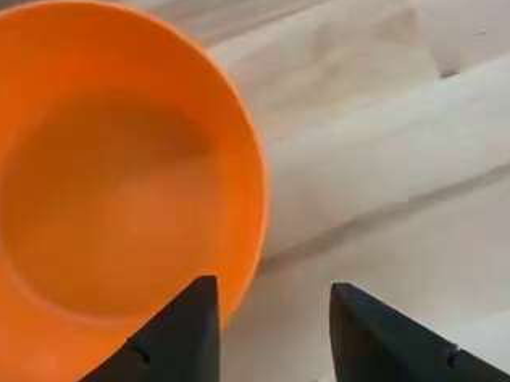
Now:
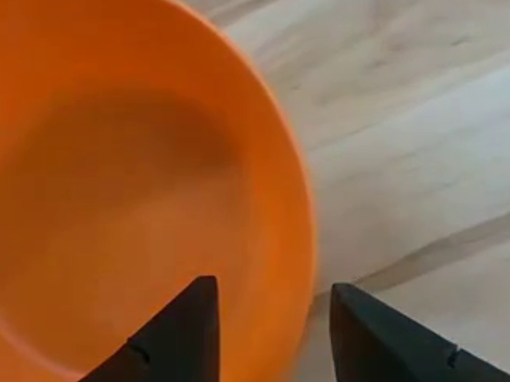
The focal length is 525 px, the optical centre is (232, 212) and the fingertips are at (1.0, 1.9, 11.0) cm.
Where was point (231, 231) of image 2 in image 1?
[202, 206]
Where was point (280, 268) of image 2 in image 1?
[238, 231]
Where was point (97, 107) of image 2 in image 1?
[99, 105]
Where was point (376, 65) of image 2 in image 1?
[314, 86]
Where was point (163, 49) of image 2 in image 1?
[159, 64]
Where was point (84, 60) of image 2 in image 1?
[93, 68]
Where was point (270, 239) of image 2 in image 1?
[232, 213]
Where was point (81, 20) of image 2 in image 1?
[97, 38]
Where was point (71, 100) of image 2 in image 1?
[78, 99]
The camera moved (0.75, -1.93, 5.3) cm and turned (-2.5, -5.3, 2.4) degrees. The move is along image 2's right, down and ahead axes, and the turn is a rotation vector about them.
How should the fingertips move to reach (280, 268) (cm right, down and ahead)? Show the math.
In image 1: (238, 231)
Lens distortion: small
With the camera's turn undone = (238, 231) rotated by (2.5, 5.3, -2.4) degrees = (287, 207)
Parallax in y = 207 - 268 = -61 px
Pixels from centre = 207 - 212 = -5 px
Depth = (focal length × move down - pixels from centre × move ahead) / parallax = (525 × (-1.93) - (-5) × 5.3) / (-61) = (-1013.25 - (-26.5)) / (-61) = -986.75 / (-61) = 16.2 cm
Right of the camera = (x - centre x) × depth / focal length = (280 - 232) × 16.2 / 525 = 1.5 cm
Down from the camera = (y - centre y) × depth / focal length = (268 - 212) × 16.2 / 525 = 1.7 cm
From the fingertips = (right, down, depth) - fingertips = (1.5, 1.7, 16.2) - (1.0, 1.9, 11.0) = (0.5, -0.2, 5.2) cm
Is that point where the fingertips would close? no
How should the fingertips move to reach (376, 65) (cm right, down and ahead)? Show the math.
In image 1: (314, 86)
Lens distortion: small
With the camera's turn undone = (314, 86) rotated by (2.5, 5.3, -2.4) degrees = (360, 54)
Parallax in x = 360 - 376 = -16 px
Pixels from centre = 360 - 232 = 128 px
Depth = (focal length × move right - pixels from centre × move ahead) / parallax = (525 × 0.75 - 128 × 5.3) / (-16) = (393.75 - 678.4) / (-16) = -284.65 / (-16) = 17.8 cm
Right of the camera = (x - centre x) × depth / focal length = (376 - 232) × 17.8 / 525 = 4.9 cm
Down from the camera = (y - centre y) × depth / focal length = (65 - 212) × 17.8 / 525 = -5.0 cm
From the fingertips = (right, down, depth) - fingertips = (4.9, -5.0, 17.8) - (1.0, 1.9, 11.0) = (3.9, -6.9, 6.8) cm
Is that point where the fingertips would close? no
